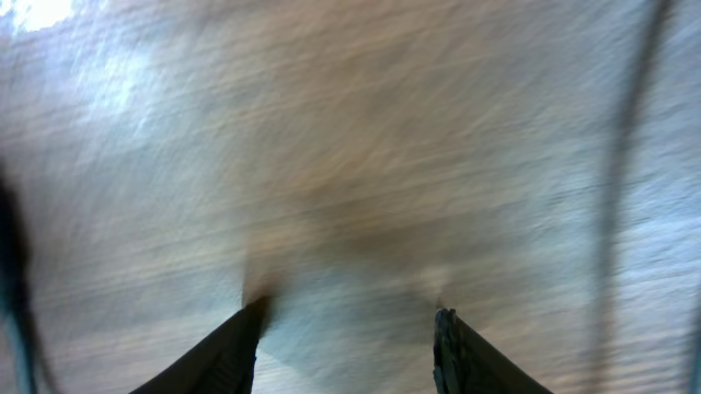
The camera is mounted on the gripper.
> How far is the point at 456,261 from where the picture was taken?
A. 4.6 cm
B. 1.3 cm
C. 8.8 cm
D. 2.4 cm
C
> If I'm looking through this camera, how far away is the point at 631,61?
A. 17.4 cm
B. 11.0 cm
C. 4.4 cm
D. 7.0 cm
D
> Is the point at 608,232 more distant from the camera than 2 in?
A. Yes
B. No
A
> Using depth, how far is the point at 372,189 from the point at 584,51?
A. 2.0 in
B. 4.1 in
A
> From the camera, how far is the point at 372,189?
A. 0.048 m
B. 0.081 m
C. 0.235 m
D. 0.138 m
B
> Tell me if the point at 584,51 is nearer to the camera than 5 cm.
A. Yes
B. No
B
